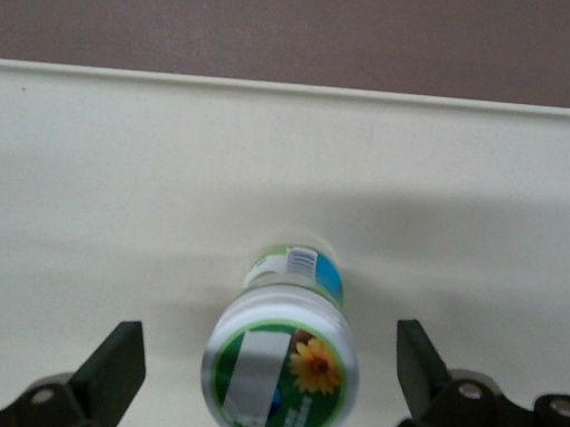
**What distance along the pointing axis separates the jaws from the tray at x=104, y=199, in inches?**
Close to 3.1in.

**What distance is the green gum from the camera at, in inches?**
The camera is 5.2in from the green gum.

**how to center the jaws on the tray? left or right, up or down, how much
Answer in inches.**
Shift 3.8in left and 1.2in up.

